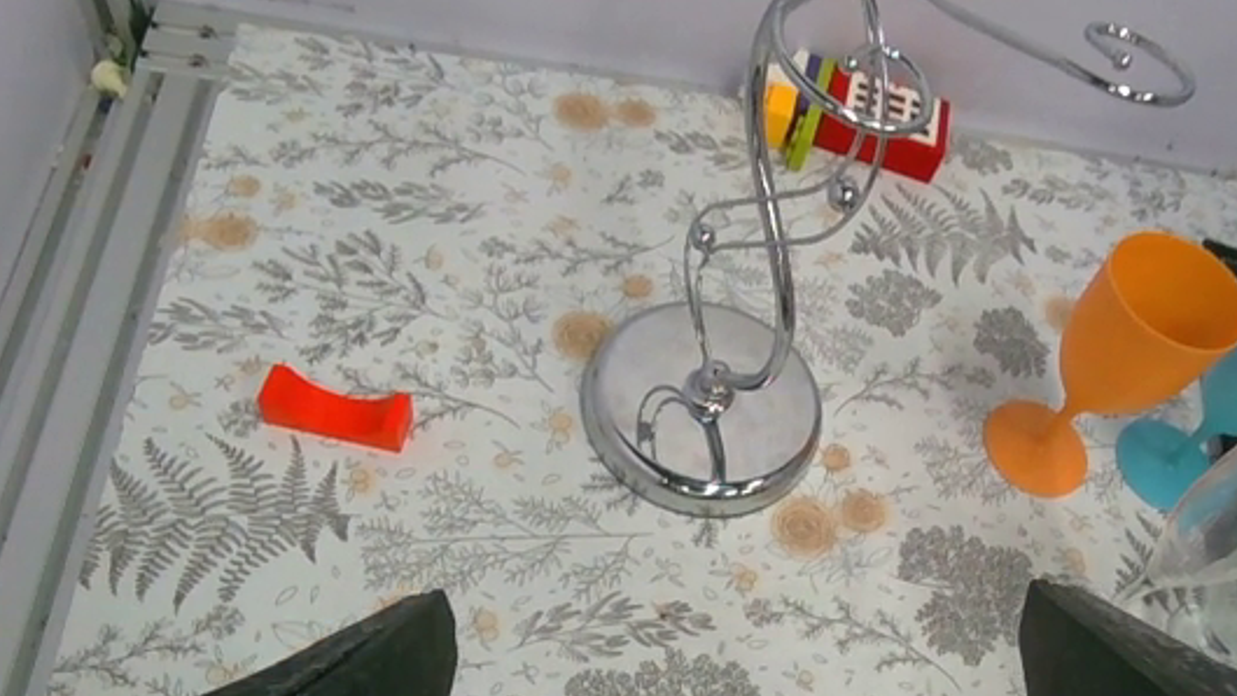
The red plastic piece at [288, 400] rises 2 centimetres from the table.
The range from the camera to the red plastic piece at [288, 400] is 54 centimetres.
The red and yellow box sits 75 centimetres from the camera.
